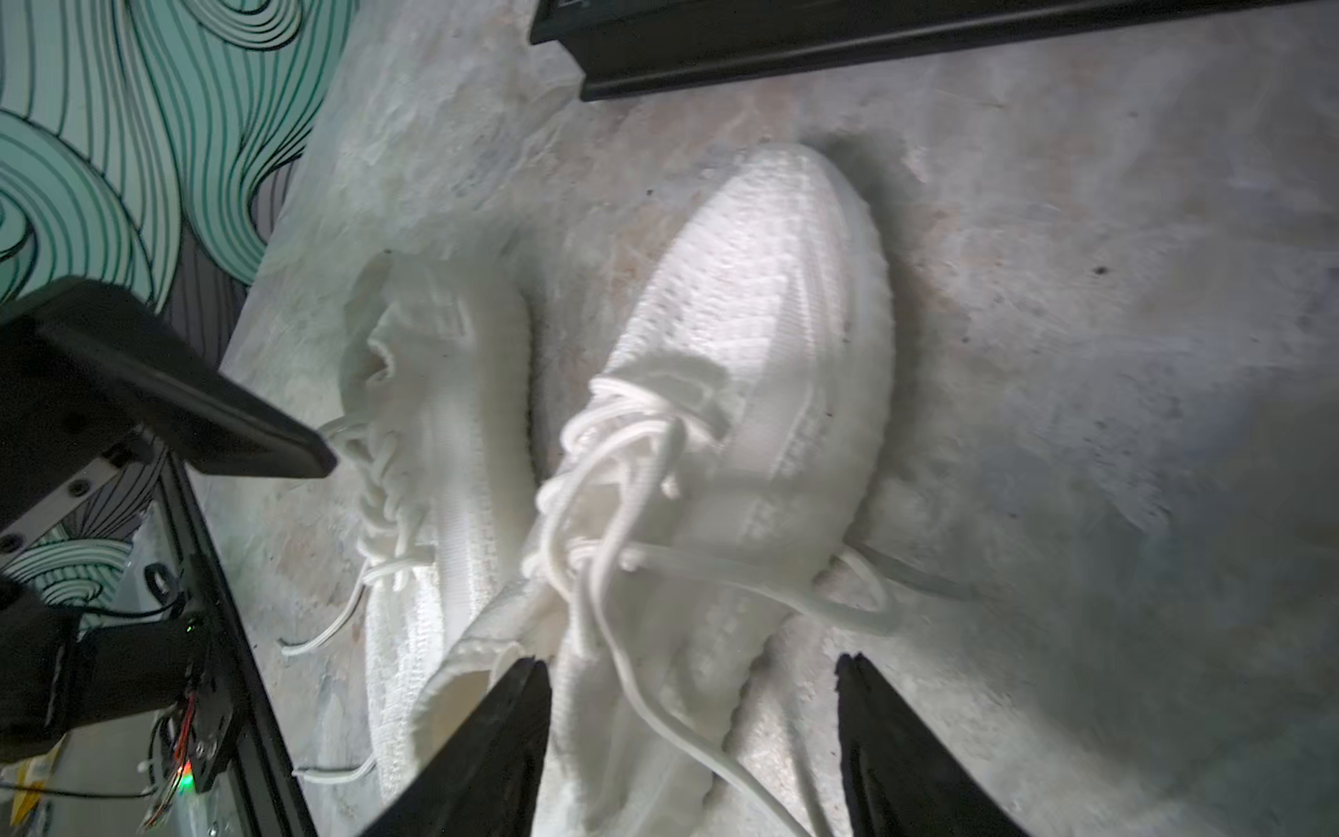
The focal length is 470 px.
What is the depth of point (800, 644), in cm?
15.4
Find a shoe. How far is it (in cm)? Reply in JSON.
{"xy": [699, 501], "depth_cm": 13.1}
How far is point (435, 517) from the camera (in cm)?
20.8
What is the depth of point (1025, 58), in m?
0.145
